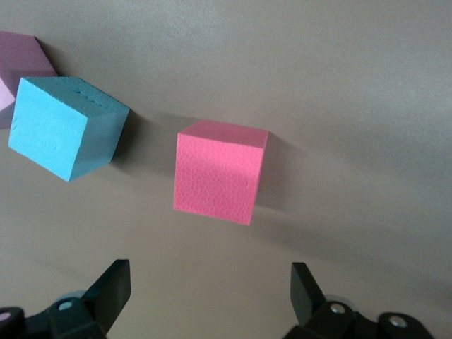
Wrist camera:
**If you average the pixel positions of the pink cube at [218, 171] and the light blue cube at [64, 126], is the result to the right or left of the pink cube at [218, 171]?**
left

**Suppose a calibration error shifted a marker from the light blue cube at [64, 126] to the pink cube at [218, 171]. In which direction is the shift, right or left?**
right

